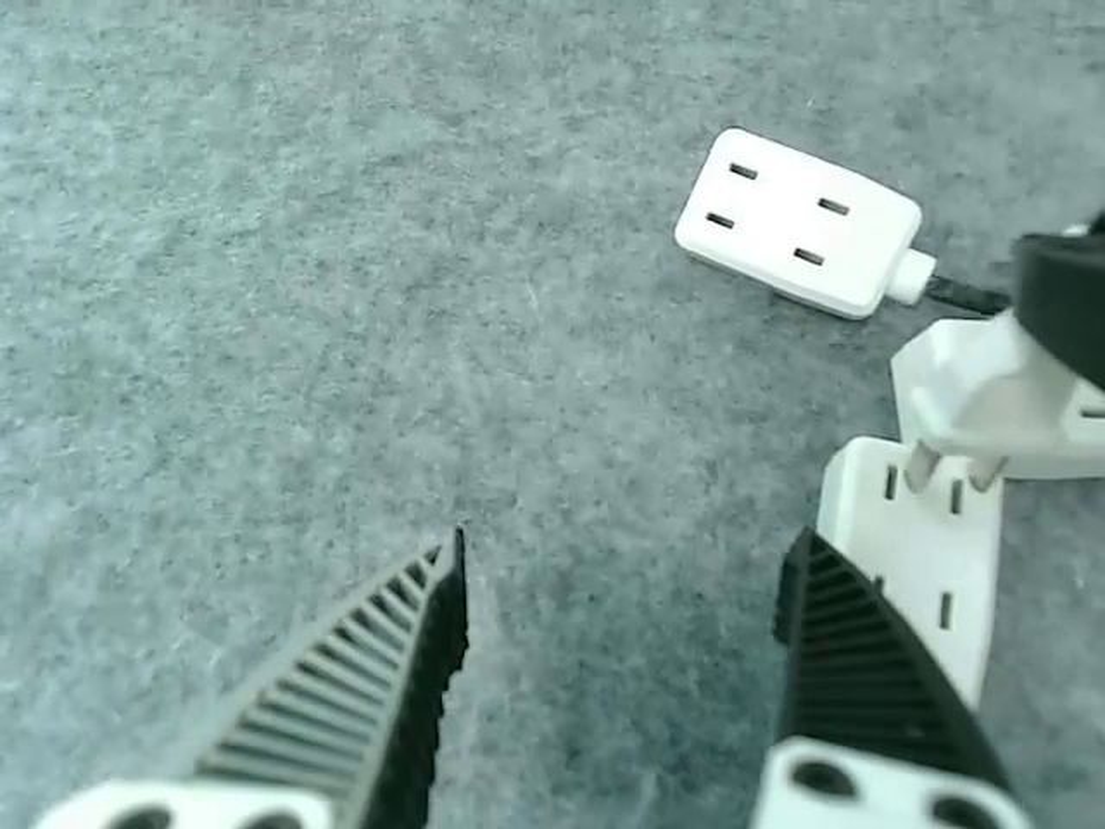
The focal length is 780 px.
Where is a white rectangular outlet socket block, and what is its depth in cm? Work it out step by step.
Position in the image: (781, 216)
Edge pixels: (696, 182), (927, 278)
Apparent size = √((927 − 696)² + (278 − 182)²) = 250 px
Physical size ≈ 5.6 cm
Depth = focal length × physical size ÷ apparent size = 780 × 5.6 ÷ 250 = 17.5 cm
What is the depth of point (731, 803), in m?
0.15
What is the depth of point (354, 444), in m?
0.18
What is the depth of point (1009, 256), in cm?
19.9
